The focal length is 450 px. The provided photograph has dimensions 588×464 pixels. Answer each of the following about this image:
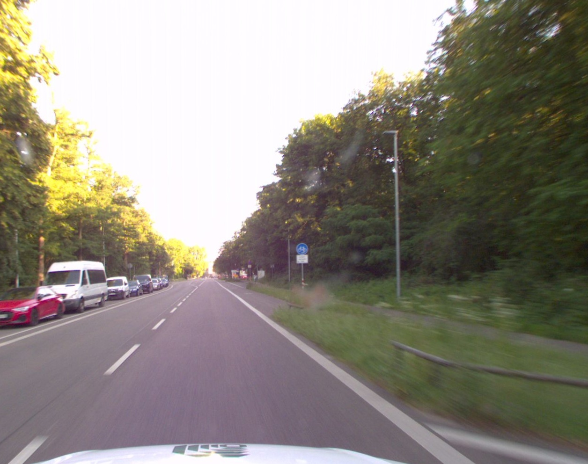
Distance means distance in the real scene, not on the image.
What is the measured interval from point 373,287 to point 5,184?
2033 cm

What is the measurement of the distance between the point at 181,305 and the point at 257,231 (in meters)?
49.3

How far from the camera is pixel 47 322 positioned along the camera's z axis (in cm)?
1442

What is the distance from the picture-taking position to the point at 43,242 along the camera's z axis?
118 ft

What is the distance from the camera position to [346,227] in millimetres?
34835

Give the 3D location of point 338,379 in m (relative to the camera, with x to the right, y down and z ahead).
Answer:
(0.58, 2.05, 6.46)

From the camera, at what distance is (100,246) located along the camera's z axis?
49.1 meters

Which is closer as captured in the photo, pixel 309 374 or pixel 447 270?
pixel 309 374

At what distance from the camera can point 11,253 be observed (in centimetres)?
2498

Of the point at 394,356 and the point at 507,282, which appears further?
the point at 507,282

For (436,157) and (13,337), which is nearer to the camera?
(13,337)

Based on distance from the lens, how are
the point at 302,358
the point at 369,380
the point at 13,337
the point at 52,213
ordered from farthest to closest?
the point at 52,213 > the point at 13,337 > the point at 302,358 > the point at 369,380

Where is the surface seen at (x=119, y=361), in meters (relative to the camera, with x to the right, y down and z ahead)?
(-2.98, 2.17, 7.16)

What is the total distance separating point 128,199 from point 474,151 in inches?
2122

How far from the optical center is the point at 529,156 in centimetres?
1624

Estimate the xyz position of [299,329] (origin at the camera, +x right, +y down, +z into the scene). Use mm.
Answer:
(62, 2491, 11815)

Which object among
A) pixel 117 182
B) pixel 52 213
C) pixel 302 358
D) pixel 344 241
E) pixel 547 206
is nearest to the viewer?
pixel 302 358

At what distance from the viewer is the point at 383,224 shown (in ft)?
102

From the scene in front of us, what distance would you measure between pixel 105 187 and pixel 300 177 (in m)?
29.3

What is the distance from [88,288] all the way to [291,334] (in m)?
14.3

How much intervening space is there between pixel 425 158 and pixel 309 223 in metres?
28.6

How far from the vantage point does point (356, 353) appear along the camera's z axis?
7.73 metres

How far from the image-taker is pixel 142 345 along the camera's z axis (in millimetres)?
8904
